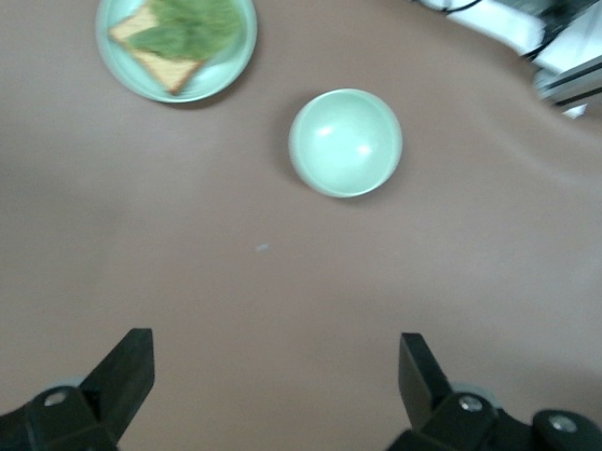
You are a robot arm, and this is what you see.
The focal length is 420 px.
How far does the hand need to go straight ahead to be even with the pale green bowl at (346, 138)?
I'd say 41.2cm.
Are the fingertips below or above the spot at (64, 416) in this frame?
In the frame, the fingertips are above the spot at (64, 416).
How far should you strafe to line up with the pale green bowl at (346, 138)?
Best guess: 6.8cm right.
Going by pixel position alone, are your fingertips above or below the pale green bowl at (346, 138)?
The fingertips appear below the pale green bowl at (346, 138) in the photo.
